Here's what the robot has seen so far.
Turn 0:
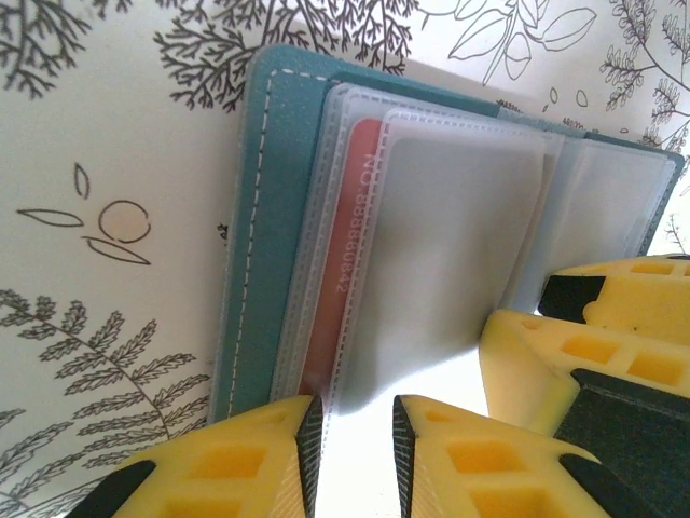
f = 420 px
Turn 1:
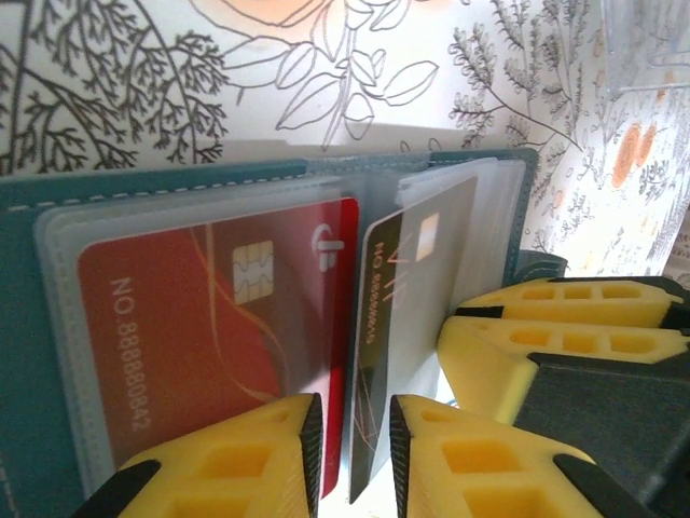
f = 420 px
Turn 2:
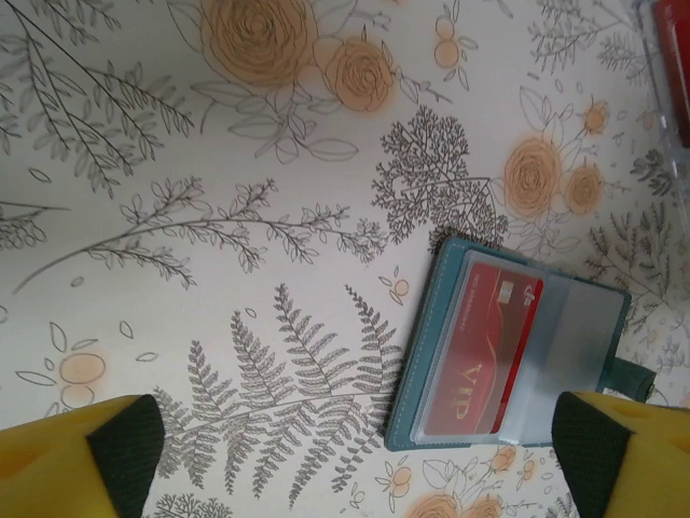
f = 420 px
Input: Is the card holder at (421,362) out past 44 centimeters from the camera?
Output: no
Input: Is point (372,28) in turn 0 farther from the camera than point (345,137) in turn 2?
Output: no
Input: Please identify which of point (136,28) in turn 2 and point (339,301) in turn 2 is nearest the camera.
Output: point (136,28) in turn 2
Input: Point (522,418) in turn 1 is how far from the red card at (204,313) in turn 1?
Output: 8.4 centimeters
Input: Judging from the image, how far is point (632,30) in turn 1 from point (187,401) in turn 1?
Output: 23.4 centimeters
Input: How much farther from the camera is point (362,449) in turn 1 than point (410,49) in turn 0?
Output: 2.9 centimeters
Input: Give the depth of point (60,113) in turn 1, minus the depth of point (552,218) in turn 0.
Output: -5.9 centimeters
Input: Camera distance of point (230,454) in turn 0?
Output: 7.1 centimeters
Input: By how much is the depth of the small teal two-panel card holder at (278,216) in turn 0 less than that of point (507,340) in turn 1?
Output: 4.2 centimeters
